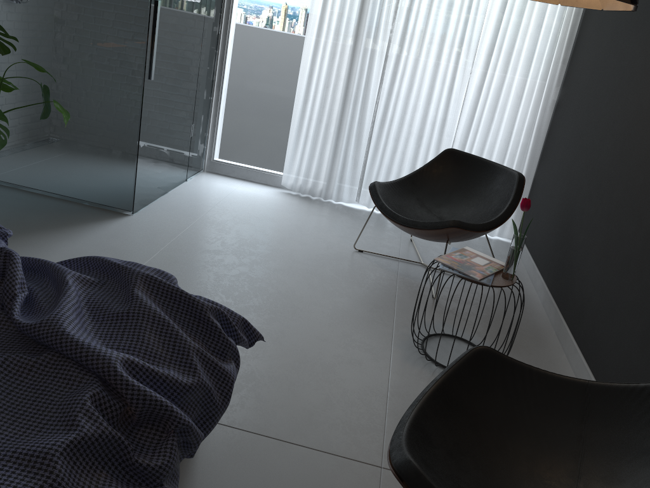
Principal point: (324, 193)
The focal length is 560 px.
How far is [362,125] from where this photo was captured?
165 inches

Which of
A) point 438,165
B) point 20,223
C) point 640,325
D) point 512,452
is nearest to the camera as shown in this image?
point 512,452

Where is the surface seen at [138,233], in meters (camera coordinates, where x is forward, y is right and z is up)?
(3.20, -1.06, -0.23)

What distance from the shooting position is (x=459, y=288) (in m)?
3.27

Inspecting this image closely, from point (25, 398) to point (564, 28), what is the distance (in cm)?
383

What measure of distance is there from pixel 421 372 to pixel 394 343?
22cm

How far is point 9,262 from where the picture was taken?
1.40 m

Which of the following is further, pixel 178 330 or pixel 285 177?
pixel 285 177

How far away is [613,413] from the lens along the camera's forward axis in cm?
158

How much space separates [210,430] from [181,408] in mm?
128

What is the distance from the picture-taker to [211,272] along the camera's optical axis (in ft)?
9.54

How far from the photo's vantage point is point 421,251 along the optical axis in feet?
12.3

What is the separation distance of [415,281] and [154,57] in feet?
6.52

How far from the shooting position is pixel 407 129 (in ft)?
13.7

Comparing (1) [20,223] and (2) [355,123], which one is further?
(2) [355,123]

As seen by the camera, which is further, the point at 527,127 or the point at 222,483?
the point at 527,127

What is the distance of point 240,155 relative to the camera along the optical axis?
4551mm

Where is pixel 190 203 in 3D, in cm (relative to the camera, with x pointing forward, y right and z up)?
(381, -91, -7)

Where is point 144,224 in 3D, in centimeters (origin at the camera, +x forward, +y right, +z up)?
(333, -107, -18)

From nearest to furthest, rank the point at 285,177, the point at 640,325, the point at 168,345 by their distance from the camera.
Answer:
1. the point at 168,345
2. the point at 640,325
3. the point at 285,177

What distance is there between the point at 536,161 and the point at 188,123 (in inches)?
99.7

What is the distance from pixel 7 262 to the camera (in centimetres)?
140

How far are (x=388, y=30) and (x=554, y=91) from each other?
124cm
